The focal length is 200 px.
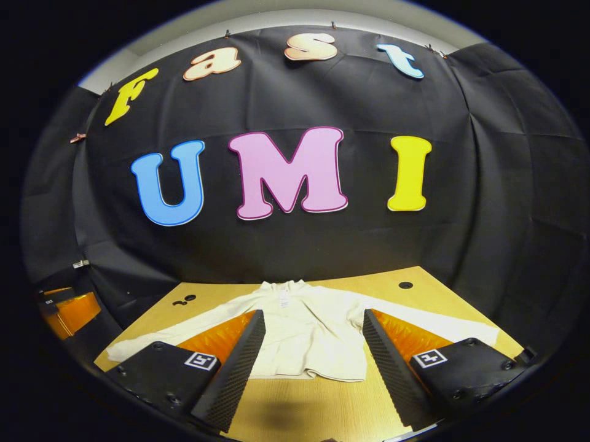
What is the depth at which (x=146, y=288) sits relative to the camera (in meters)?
0.693

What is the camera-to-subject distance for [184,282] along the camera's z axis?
830mm

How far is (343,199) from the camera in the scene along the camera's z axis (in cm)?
65.8

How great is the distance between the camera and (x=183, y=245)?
70.2 cm

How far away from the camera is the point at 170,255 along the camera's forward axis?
710mm

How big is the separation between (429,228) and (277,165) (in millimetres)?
685

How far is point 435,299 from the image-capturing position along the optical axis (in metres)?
0.499

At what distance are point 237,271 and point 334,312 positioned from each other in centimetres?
44.4

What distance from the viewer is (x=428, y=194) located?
66.8 cm

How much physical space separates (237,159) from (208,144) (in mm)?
128

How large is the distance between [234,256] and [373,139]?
728 millimetres

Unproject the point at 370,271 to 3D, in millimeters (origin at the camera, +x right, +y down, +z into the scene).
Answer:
(322, 242, 772)

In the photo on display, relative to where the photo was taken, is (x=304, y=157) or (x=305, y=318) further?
(x=304, y=157)

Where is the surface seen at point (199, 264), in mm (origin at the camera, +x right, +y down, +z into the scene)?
(-408, 205, 752)

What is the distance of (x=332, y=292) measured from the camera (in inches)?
26.12

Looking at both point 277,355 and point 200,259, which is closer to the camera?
point 277,355

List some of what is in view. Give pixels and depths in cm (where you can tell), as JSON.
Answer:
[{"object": "wooden table", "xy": [304, 411]}, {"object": "cream long-sleeved garment", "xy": [304, 337], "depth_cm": 44.4}]

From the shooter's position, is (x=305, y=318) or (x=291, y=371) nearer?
(x=291, y=371)
